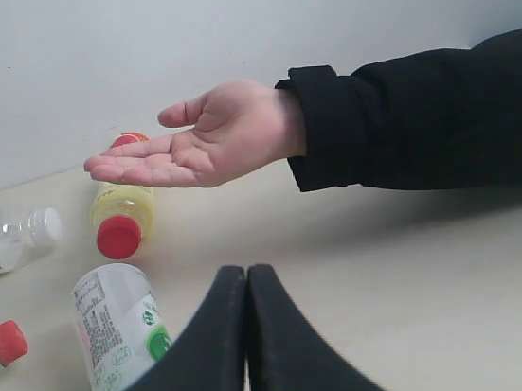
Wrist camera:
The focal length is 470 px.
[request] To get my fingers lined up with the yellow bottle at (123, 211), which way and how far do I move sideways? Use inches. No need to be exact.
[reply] Roughly 4 inches to the left.
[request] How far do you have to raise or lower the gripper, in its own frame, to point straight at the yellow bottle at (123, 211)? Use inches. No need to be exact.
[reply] It's 5 inches down.
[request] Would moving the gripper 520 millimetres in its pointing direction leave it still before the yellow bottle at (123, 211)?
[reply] no
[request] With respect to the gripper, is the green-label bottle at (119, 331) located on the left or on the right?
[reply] Left for the green-label bottle at (119, 331).
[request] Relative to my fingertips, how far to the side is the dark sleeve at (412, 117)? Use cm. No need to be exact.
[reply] Should be 12 centimetres to the right.
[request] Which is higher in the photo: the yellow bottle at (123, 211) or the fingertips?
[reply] In the photo, the yellow bottle at (123, 211) appears higher than the fingertips.
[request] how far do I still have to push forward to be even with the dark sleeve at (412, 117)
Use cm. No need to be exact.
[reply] The dark sleeve at (412, 117) is 21 centimetres ahead.
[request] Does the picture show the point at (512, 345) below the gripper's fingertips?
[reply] Yes.
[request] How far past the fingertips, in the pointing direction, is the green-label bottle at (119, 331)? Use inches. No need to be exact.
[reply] 6 inches.
